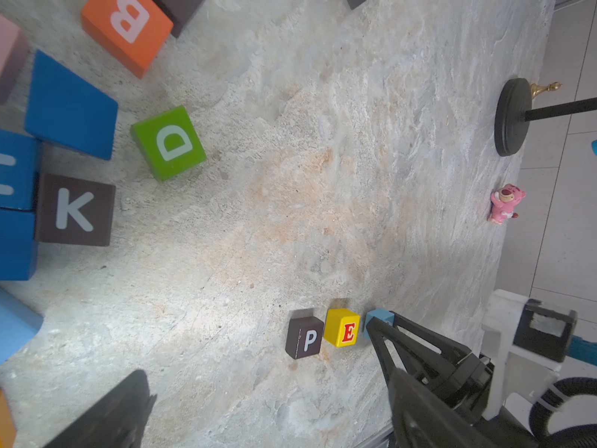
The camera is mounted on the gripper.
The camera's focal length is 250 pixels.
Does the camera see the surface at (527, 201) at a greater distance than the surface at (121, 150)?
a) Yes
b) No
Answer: a) Yes
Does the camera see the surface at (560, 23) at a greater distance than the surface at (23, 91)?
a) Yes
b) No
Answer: a) Yes
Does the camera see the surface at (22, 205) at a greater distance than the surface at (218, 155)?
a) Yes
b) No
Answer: b) No
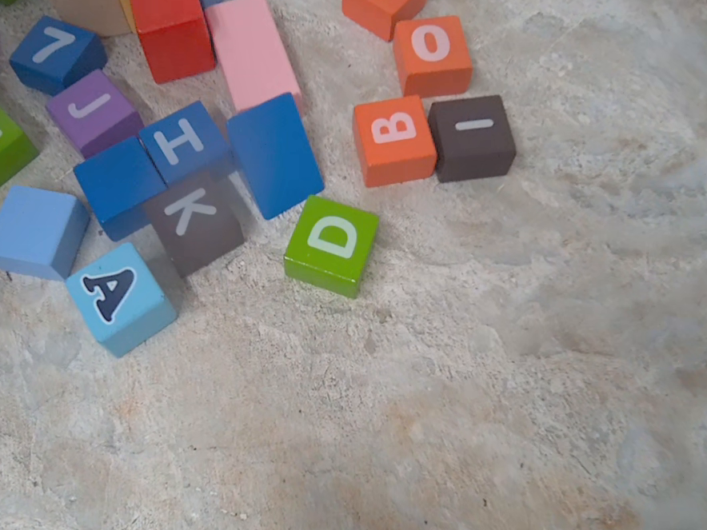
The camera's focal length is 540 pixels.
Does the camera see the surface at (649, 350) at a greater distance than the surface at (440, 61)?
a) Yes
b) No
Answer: b) No
